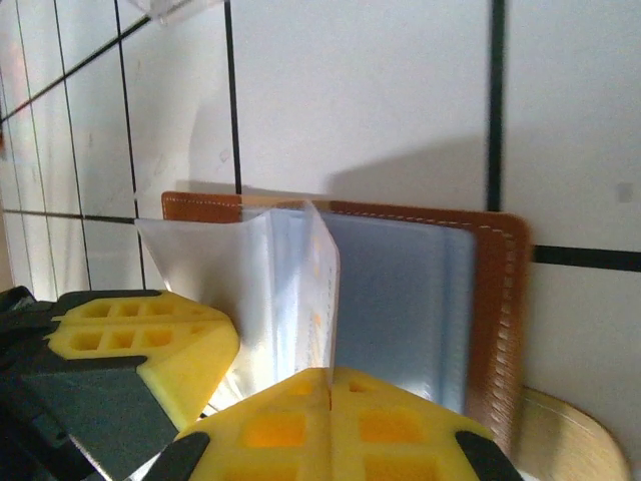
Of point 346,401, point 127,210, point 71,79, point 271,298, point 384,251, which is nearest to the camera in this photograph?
point 346,401

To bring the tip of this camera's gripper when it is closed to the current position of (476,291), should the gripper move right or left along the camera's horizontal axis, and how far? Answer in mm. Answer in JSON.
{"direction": "right", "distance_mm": 35}

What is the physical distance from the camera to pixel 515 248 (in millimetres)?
88

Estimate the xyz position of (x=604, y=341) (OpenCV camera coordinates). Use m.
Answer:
(0.059, 0.020, 0.081)

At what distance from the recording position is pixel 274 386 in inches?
3.18

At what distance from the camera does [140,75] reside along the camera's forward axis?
0.202 metres

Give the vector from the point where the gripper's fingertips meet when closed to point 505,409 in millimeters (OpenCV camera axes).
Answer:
(42, 5, 1)

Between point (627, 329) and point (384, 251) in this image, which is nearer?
point (627, 329)

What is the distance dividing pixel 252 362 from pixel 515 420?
0.099 metres

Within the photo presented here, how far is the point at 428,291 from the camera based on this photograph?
102 mm

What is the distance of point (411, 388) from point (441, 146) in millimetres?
66

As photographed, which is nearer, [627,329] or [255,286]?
[627,329]

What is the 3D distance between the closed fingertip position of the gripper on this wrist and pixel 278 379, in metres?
0.064

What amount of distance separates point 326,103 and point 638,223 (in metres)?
0.085

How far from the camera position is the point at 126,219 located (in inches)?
9.40

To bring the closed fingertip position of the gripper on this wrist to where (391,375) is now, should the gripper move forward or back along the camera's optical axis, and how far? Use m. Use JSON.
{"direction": "forward", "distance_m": 0.021}

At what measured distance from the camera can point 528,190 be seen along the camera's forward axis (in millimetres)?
87

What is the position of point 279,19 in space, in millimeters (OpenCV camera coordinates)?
(-13, -75, 131)

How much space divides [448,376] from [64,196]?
33.1cm

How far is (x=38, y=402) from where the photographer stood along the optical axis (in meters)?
0.124

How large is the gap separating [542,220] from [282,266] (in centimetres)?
8.3

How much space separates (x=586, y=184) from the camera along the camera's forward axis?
0.080m

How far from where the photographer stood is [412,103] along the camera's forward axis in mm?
103

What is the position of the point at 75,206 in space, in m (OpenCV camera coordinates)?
(-0.188, -0.029, 0.301)

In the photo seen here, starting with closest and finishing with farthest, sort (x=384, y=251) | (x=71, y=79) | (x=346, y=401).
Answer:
1. (x=346, y=401)
2. (x=384, y=251)
3. (x=71, y=79)

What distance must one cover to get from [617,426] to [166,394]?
12.6 centimetres

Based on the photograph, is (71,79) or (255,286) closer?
(255,286)
